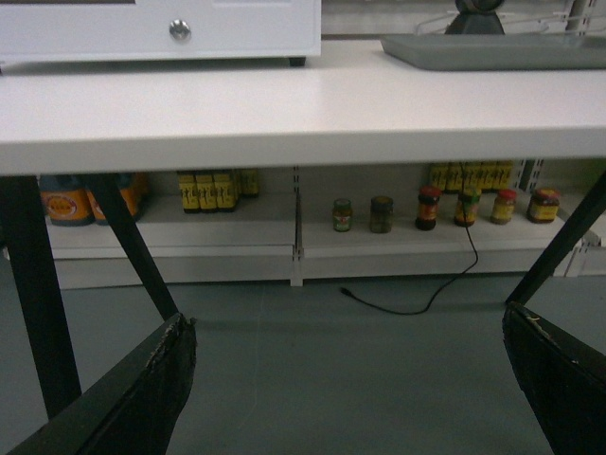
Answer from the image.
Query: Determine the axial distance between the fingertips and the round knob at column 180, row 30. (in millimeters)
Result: 369 mm.
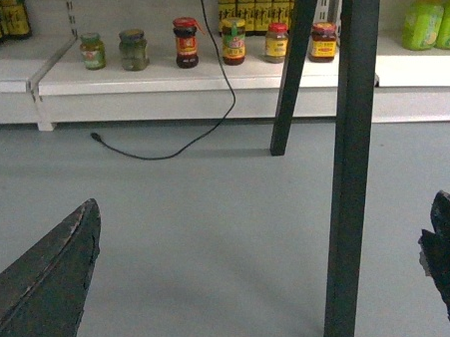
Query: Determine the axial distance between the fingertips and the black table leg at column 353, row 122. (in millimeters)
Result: 364 mm.
